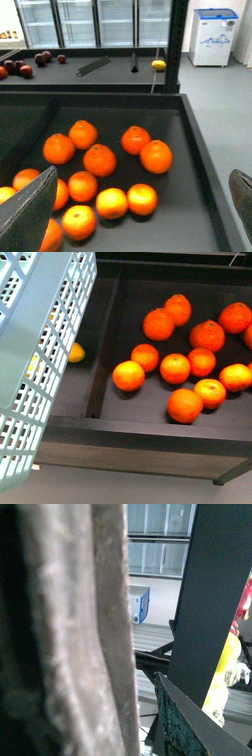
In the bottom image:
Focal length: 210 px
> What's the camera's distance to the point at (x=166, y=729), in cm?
8.6cm from the camera.
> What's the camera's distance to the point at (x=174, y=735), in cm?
7.9cm from the camera.
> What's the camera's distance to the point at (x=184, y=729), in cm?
7.3cm from the camera.
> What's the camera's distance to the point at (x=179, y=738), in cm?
7.6cm from the camera.
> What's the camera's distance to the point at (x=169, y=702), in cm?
8.4cm from the camera.
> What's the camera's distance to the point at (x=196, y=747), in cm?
6.6cm from the camera.
